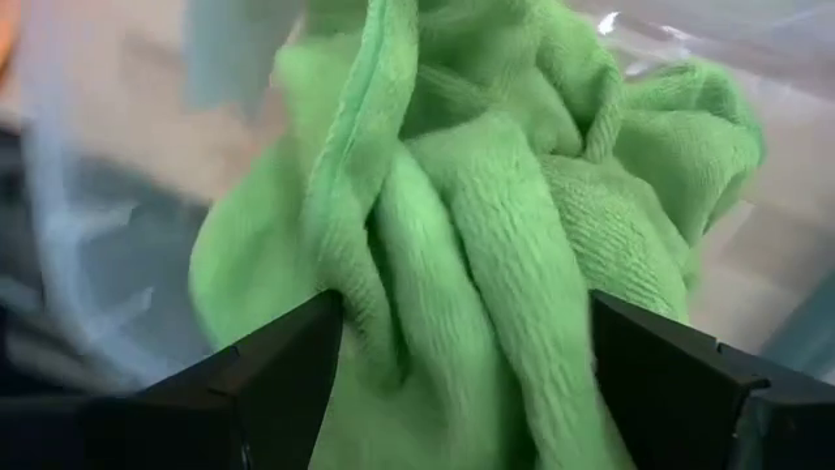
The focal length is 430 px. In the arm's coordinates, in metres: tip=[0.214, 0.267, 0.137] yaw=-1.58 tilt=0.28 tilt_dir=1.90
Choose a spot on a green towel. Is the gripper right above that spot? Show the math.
Green towel: at (485, 182)
Going straight down, the gripper lands at: (467, 307)
Gap right in the picture ~ 0.002 m
Gap up in the picture ~ 0.031 m
Picture right, in the arm's axes = (cos(yaw), sin(yaw)) = (cos(-1.58), sin(-1.58)) = (-0.009, -1.000)
Picture up, in the arm's axes = (-sin(yaw), cos(yaw)) = (1.000, -0.009)
Move = gap right * picture right + gap up * picture up = 0.002 * (-0.009, -1.000) + 0.031 * (1.000, -0.009) = (0.031, -0.002) m
New position = tip + move = (0.214, 0.267) + (0.031, -0.002) = (0.245, 0.265) m
Distance to move = sqrt(0.031**2 + (-0.002)**2) = 0.031 m
Lined up (within 0.02 m)? 0.031 >= 0.02, so no
